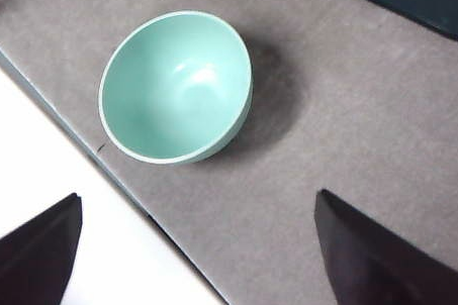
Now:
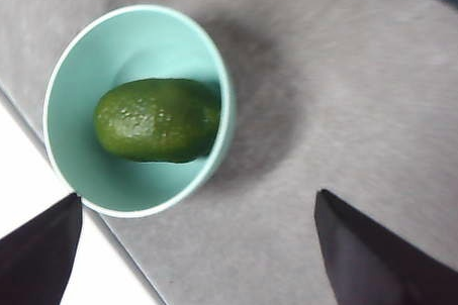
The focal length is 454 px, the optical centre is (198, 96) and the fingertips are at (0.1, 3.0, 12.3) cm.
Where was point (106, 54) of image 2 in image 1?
[147, 55]
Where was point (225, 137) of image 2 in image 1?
[244, 108]
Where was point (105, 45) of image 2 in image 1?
[148, 47]
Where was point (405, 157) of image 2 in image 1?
[377, 121]
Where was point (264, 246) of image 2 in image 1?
[272, 200]
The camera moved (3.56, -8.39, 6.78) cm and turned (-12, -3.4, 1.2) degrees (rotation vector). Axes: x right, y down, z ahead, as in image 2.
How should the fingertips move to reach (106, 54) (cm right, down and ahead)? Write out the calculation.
Match in image 1: (147, 55)
Lens distortion: small
Without the rotation = (147, 55) rotated by (12, 3.4, -1.2) degrees = (171, -43)
Parallax in y = -43 - 54 = -97 px
Pixels from centre = -43 - 96 = -139 px
Depth = (focal length * move down - pixels from centre * move ahead) / parallax = (454 * (-8.39) - (-139) * 6.78) / (-97) = (-3809.06 - (-942.42)) / (-97) = -2866.64 / (-97) = 29.6 cm
Right of the camera = (x - centre x) * depth / focal length = (106 - 198) * 29.6 / 454 = -6.0 cm
Down from the camera = (y - centre y) * depth / focal length = (54 - 96) * 29.6 / 454 = -2.7 cm
From the fingertips = (right, down, depth) - fingertips = (-6.0, -2.7, 29.6) - (0.1, 3.0, 12.3) = (-6.1, -5.7, 17.3) cm
Between the fingers? no
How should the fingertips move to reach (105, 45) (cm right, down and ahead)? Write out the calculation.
Match in image 1: (148, 47)
Lens distortion: small
Without the rotation = (148, 47) rotated by (12, 3.4, -1.2) degrees = (171, -52)
Parallax in y = -52 - 45 = -97 px
Pixels from centre = -52 - 96 = -148 px
Depth = (focal length * move down - pixels from centre * move ahead) / parallax = (454 * (-8.39) - (-148) * 6.78) / (-97) = (-3809.06 - (-1003.44)) / (-97) = -2805.62 / (-97) = 28.9 cm
Right of the camera = (x - centre x) * depth / focal length = (105 - 198) * 28.9 / 454 = -5.9 cm
Down from the camera = (y - centre y) * depth / focal length = (45 - 96) * 28.9 / 454 = -3.2 cm
From the fingertips = (right, down, depth) - fingertips = (-5.9, -3.2, 28.9) - (0.1, 3.0, 12.3) = (-6.0, -6.2, 16.6) cm
Between the fingers? no
